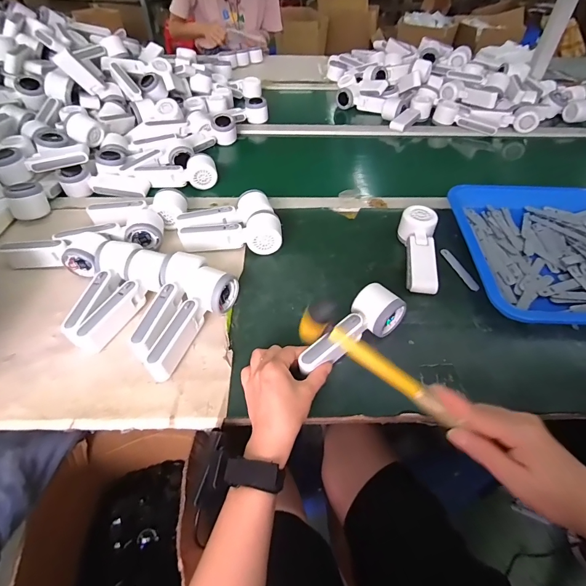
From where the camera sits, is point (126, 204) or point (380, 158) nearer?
point (126, 204)

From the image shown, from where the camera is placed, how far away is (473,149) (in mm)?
988

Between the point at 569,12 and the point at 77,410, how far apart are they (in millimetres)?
1542

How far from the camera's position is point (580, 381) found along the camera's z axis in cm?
45.4

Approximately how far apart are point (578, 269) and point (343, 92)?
778 mm

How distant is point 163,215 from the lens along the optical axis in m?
0.613

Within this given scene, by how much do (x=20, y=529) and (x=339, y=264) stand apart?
2.187 feet

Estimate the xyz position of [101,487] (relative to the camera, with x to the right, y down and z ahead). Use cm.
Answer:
(-45.9, 46.4, 88.4)

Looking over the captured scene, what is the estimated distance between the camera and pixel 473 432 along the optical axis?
31.7 centimetres

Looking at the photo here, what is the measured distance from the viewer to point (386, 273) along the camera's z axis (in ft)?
1.893

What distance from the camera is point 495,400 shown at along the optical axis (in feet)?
1.429

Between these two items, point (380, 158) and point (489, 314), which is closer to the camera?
point (489, 314)

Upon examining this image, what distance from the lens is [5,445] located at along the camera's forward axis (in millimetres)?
564

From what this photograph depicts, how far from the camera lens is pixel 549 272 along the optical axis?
1.876ft

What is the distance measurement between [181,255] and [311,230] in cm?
24.6

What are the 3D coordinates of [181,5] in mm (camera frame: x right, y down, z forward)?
(-486, -1257, 1486)

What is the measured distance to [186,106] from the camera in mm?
915

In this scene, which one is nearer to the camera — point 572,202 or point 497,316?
point 497,316

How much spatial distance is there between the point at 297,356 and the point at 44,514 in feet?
2.110

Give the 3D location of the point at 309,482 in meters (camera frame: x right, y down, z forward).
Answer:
(0.034, 0.386, 0.753)

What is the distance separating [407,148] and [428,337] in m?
0.789

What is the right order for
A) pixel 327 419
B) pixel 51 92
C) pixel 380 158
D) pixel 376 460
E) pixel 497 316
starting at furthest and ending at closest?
pixel 380 158, pixel 51 92, pixel 376 460, pixel 497 316, pixel 327 419

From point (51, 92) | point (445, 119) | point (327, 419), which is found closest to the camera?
point (327, 419)
